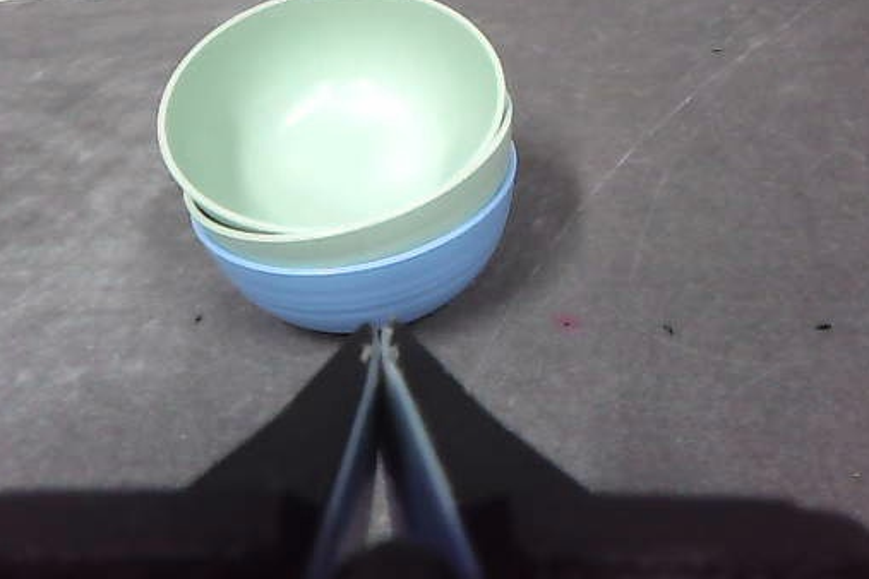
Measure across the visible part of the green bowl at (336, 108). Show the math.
Actual span ≈ 13.1 cm
Opposite edges: (160, 109), (503, 109)
Span in pixels = 503 − 160 = 343 px
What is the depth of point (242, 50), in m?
0.33
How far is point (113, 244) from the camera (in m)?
0.41
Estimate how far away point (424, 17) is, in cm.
32.1
